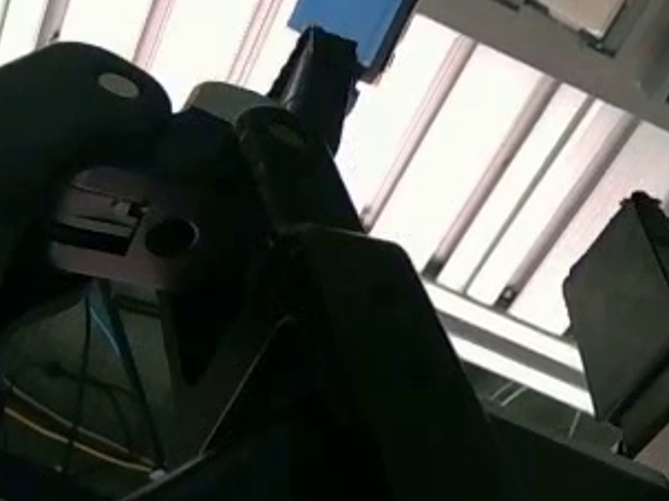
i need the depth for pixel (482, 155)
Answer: Close to 0.387 metres.
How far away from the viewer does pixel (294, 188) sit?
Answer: Maybe 0.102 metres.
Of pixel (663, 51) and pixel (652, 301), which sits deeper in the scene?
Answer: Pixel (663, 51) is the more distant one.
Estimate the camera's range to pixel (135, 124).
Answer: About 0.101 metres from the camera.
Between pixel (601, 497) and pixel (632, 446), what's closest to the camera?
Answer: Pixel (601, 497).
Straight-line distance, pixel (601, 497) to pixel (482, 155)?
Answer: Roughly 0.311 metres in a straight line.
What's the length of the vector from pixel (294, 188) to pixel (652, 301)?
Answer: About 0.061 metres, straight-line.
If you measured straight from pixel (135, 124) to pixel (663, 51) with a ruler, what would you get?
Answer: approx 0.286 metres
